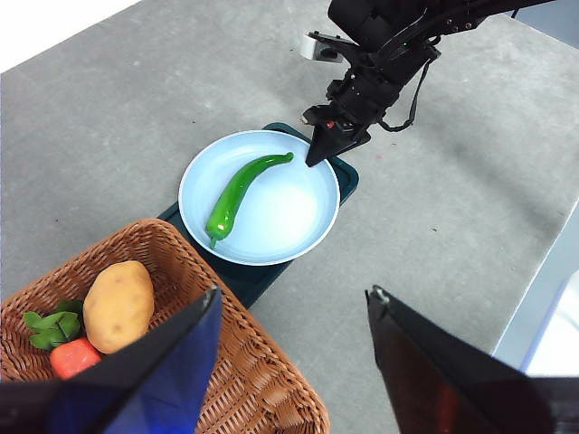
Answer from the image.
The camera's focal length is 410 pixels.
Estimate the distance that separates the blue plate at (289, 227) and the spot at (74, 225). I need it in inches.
Around 10.3 in.

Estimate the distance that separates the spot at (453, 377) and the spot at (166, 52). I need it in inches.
Around 27.8 in.

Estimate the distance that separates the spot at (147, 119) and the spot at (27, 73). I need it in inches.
Around 8.3 in.

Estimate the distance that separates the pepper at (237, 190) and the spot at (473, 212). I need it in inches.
Around 12.3 in.

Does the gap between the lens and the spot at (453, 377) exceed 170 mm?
No.

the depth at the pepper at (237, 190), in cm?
Around 52.0 cm.

